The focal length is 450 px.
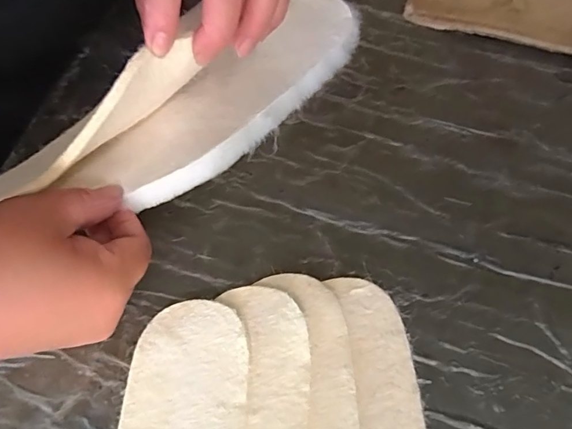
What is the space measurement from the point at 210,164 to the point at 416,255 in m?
0.142

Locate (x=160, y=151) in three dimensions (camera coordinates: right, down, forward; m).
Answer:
(-0.075, -0.036, 0.277)

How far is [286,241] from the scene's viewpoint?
0.946 feet

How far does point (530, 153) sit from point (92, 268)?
0.302 metres

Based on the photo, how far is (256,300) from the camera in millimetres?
253

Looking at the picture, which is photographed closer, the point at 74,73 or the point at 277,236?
the point at 277,236

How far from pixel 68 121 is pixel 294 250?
187mm

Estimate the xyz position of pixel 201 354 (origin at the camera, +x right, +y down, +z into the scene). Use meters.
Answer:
(-0.045, 0.076, 0.236)

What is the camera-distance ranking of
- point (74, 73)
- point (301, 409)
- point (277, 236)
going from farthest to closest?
point (74, 73)
point (277, 236)
point (301, 409)

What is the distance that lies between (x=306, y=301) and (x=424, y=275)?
8.1cm

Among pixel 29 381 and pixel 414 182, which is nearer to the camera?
pixel 29 381

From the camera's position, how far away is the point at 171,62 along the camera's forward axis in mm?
269

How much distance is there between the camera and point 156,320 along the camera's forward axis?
0.250m

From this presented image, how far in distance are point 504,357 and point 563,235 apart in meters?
0.101

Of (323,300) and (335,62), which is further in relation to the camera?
(335,62)

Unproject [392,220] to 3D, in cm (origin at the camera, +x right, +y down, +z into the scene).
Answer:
(7.1, 0.5, 30.2)

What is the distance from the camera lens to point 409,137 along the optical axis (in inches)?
13.26

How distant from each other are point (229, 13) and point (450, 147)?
0.583 ft

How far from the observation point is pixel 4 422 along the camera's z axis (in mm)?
225

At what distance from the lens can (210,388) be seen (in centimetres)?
22.6

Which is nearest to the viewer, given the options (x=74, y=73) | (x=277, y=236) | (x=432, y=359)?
(x=432, y=359)

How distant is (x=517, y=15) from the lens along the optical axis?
37.8 centimetres

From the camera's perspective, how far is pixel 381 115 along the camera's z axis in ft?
1.130
